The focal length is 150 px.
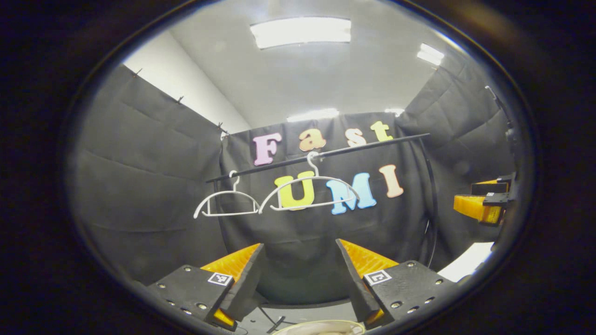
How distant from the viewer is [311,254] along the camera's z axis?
0.918 metres

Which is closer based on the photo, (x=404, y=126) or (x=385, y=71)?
(x=404, y=126)

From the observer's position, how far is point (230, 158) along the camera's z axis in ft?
4.394

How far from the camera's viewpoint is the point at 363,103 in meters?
2.562

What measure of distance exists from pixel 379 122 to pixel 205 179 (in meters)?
1.662

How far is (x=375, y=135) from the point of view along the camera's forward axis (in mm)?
1171

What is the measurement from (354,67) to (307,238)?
2.701 m

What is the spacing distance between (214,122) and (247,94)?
4.209ft

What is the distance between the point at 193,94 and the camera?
1.373m

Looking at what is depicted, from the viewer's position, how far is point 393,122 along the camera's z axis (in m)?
1.159

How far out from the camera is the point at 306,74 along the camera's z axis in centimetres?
197.2

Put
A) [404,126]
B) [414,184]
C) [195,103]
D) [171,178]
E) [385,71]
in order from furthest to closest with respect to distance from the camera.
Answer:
[385,71], [195,103], [404,126], [414,184], [171,178]

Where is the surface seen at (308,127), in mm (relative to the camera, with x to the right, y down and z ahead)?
(108, -484, 1412)

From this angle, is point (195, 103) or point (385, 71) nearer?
point (195, 103)

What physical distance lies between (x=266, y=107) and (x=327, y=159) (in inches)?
87.00

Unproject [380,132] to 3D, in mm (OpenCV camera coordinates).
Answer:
(745, -392, 1164)

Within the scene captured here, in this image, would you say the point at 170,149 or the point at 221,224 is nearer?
the point at 170,149

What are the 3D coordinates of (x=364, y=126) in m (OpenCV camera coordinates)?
(0.624, -0.463, 1.238)

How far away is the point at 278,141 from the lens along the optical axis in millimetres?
1376

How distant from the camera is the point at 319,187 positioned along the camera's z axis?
3.702 ft

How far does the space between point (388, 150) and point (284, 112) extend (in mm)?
2454

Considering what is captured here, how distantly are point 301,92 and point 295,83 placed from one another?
250 millimetres

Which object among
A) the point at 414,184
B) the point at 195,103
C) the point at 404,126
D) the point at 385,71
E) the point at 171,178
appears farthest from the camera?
the point at 385,71
